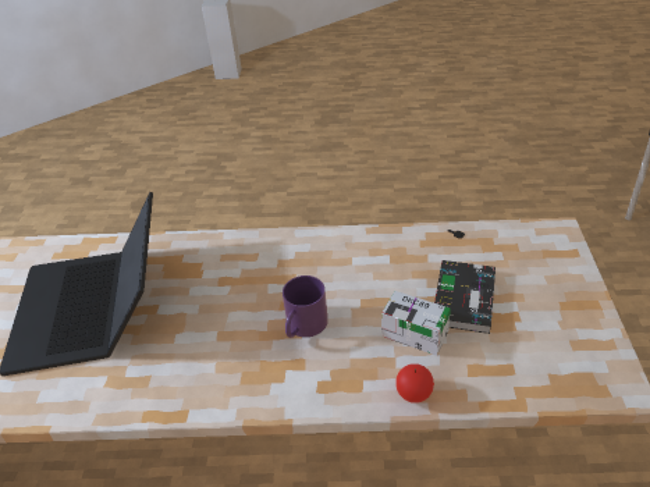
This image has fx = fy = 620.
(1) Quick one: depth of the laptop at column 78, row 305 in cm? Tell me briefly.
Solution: The camera is 141cm from the laptop at column 78, row 305.
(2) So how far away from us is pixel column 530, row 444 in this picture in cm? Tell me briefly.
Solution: It's about 198cm away.
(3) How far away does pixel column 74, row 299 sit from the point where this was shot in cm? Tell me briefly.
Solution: It's 142cm away.
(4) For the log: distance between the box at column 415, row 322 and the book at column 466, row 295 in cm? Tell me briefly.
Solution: They're about 17cm apart.
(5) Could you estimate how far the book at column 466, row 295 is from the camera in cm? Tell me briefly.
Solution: It's 133cm away.
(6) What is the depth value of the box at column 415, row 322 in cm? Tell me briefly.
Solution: Looks like 122cm.
